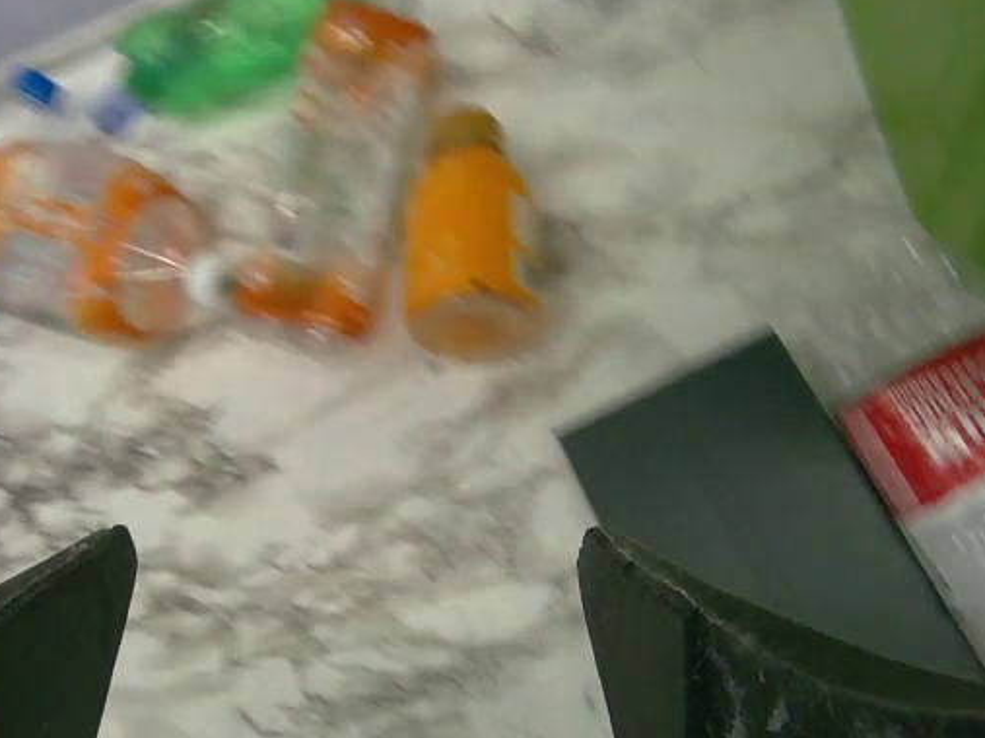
1. Turn the image upside down: which of the bottle @ column 475, row 305 or the blue cap @ column 37, row 88 would now appear higher?
The bottle.
2. To touch the blue cap @ column 37, row 88, would the camera have to travel farther than the bottle @ column 475, row 305 is from it?
Yes.
3. If the image were rotated 90 degrees counterclockwise, would the bottle @ column 475, row 305 be above or below the blue cap @ column 37, row 88?
Above.
4. If the bottle @ column 475, row 305 were shoved straight toward the blue cap @ column 37, row 88, which way would it slide in the camera's view, right or left?
Left.
5. Which would a tape measure from the camera show a smaller reading for, the blue cap @ column 37, row 88 or the bottle @ column 475, row 305?
The bottle.
